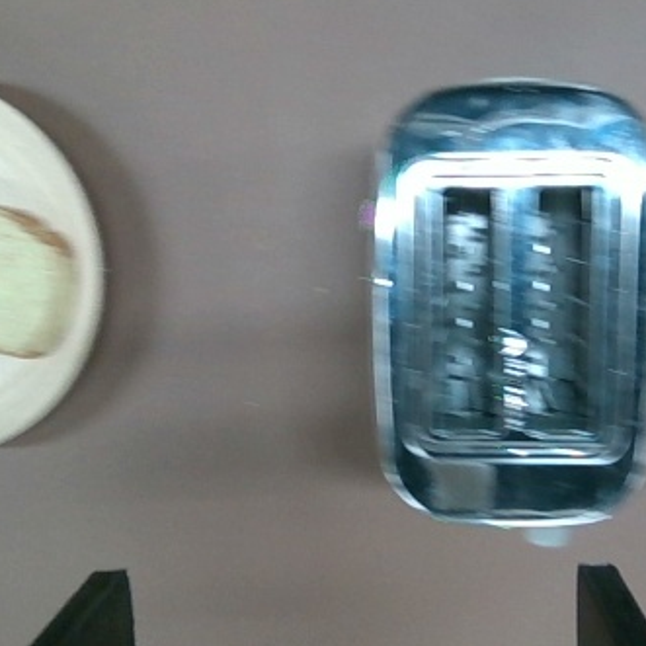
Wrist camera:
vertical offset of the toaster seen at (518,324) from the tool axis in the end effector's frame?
Up by 0.8in.
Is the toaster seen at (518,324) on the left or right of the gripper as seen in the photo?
Right.
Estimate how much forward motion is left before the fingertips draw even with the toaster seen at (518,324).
9.9in.
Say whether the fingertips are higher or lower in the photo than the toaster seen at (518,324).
Lower.
